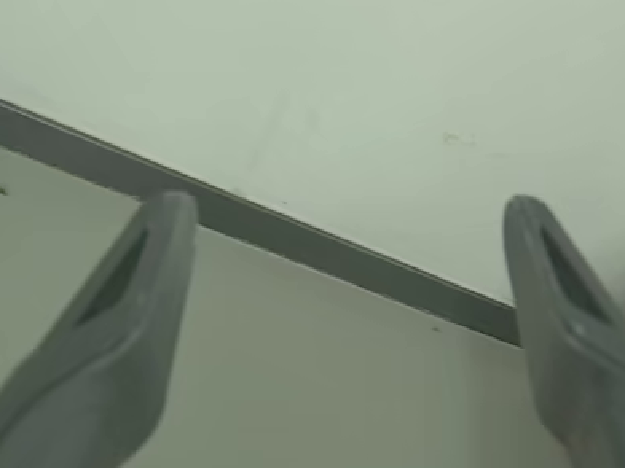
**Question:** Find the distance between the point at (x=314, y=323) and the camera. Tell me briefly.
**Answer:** The camera is 0.779 m from the point at (x=314, y=323).

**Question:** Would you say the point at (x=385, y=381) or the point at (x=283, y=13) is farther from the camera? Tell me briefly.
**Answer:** The point at (x=385, y=381) sits farther back.

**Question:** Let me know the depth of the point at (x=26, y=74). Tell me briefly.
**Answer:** The camera is 0.701 m from the point at (x=26, y=74).

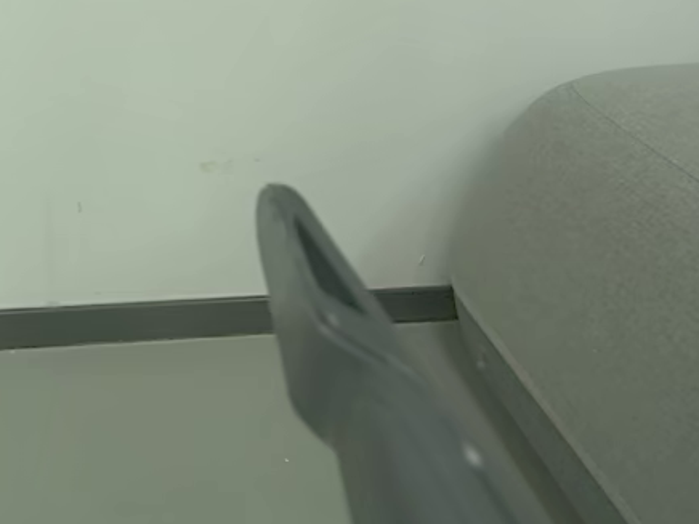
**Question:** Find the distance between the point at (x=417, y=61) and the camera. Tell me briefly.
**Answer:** The camera is 0.750 m from the point at (x=417, y=61).

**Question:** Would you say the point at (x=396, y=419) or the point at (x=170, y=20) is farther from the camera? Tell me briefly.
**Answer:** The point at (x=170, y=20) sits farther back.

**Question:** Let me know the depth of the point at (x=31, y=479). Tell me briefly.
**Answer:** The camera is 0.661 m from the point at (x=31, y=479).

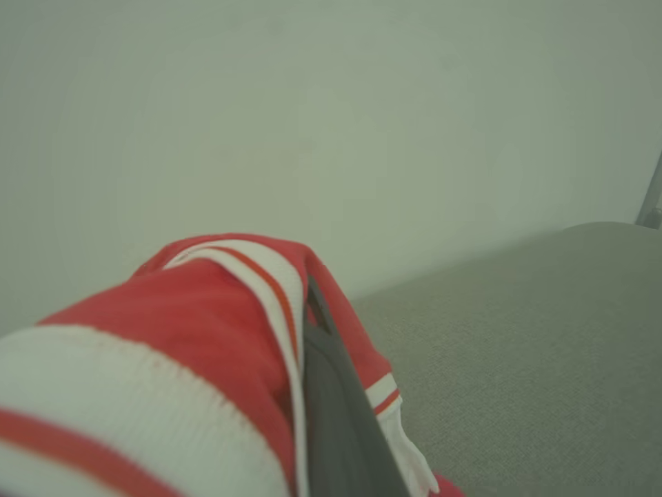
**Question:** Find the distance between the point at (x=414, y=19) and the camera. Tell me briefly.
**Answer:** The camera is 0.390 m from the point at (x=414, y=19).

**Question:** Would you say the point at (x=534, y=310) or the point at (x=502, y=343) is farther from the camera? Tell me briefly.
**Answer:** The point at (x=534, y=310) sits farther back.

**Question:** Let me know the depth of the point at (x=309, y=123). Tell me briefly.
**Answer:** The camera is 0.385 m from the point at (x=309, y=123).

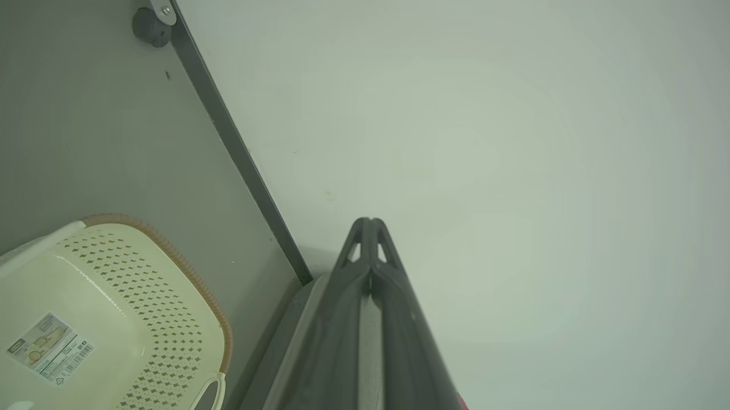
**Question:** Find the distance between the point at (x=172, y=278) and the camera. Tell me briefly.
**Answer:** The camera is 0.385 m from the point at (x=172, y=278).

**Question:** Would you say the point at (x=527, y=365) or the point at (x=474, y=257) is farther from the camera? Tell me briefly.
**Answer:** The point at (x=527, y=365) sits farther back.

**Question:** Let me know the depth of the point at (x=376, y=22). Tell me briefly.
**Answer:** The camera is 0.494 m from the point at (x=376, y=22).

